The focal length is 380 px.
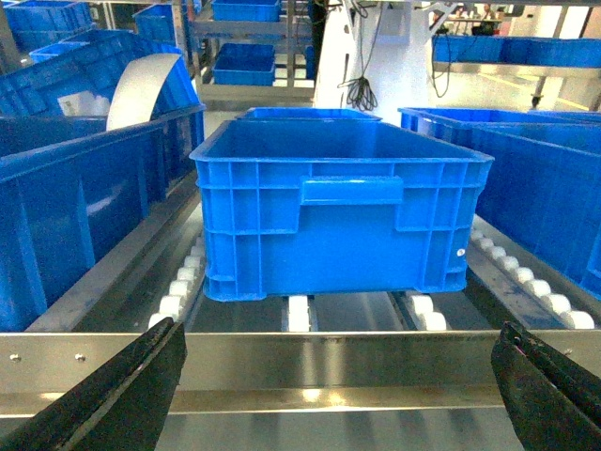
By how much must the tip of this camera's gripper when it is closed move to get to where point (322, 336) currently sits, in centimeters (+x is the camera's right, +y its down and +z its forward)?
(0.4, 7.1, 24.7)

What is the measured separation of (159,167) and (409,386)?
0.590 m

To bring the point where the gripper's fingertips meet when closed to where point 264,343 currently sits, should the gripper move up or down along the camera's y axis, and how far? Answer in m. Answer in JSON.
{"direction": "down", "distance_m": 0.077}

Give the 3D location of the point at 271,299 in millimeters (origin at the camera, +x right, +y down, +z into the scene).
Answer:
(-45, 79, 459)

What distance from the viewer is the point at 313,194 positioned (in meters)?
0.371

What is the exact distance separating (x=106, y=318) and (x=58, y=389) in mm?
76

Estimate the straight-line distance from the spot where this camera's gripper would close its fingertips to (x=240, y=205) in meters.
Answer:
0.299

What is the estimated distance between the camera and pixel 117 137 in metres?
0.522

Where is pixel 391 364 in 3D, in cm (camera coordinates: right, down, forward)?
(7.9, 12.5, 36.4)

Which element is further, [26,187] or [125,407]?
[26,187]

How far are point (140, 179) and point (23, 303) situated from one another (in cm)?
31.0

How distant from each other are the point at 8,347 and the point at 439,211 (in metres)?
0.439

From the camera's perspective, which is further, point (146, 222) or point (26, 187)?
point (146, 222)

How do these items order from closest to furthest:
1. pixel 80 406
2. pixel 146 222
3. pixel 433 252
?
pixel 80 406 → pixel 433 252 → pixel 146 222

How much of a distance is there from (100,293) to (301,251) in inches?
8.79

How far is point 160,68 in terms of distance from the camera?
0.693 meters

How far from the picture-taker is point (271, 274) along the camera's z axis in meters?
0.425

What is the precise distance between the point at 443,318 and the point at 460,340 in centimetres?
5.9

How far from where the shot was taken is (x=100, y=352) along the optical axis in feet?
1.145

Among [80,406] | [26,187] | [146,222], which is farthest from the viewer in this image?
[146,222]

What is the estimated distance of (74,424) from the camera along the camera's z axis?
6.7cm

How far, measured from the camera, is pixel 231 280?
412mm

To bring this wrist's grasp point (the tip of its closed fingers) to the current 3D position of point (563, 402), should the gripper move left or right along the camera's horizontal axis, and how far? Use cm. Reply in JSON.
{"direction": "right", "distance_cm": 4.3}

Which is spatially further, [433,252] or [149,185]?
[149,185]

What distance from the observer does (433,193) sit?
401mm

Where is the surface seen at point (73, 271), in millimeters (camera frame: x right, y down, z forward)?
(-274, 43, 438)

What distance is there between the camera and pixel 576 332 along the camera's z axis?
36.6cm
